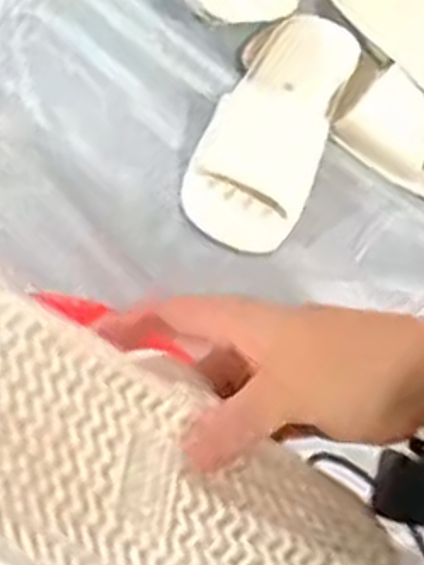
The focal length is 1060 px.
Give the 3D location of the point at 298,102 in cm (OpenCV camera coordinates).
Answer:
(8.0, -16.6, 96.7)

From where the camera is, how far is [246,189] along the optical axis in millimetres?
915

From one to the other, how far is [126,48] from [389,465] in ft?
2.05

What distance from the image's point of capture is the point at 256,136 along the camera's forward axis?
3.081 ft

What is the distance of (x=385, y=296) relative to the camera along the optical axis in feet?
2.88

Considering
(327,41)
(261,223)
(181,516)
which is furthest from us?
(327,41)

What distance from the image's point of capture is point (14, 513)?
1.257ft

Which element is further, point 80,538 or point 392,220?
point 392,220

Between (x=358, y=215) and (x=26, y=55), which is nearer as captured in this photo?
(x=358, y=215)

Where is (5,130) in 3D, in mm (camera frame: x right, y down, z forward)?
(-193, -142, 976)

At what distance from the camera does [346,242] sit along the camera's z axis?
36.09 inches

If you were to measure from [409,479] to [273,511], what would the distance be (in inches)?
2.90

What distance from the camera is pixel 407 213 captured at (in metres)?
0.93

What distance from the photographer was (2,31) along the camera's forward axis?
3.386 feet

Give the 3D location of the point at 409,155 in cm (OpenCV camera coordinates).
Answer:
(17.7, -11.4, 94.7)

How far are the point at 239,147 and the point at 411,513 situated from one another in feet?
1.60

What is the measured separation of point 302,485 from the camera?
48.0cm

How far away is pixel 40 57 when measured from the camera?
1.02 m

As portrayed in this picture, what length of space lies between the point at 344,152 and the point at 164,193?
17.0cm

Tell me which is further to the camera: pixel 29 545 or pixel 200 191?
pixel 200 191

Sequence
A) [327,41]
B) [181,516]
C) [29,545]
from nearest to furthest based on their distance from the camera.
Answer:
[29,545] < [181,516] < [327,41]

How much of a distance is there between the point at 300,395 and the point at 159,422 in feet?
0.22
